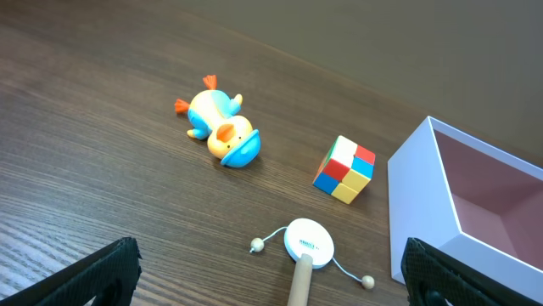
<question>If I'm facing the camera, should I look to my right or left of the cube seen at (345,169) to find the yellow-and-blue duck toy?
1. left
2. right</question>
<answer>2</answer>
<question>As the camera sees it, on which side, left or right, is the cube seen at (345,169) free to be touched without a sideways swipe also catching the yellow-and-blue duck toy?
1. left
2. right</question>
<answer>2</answer>
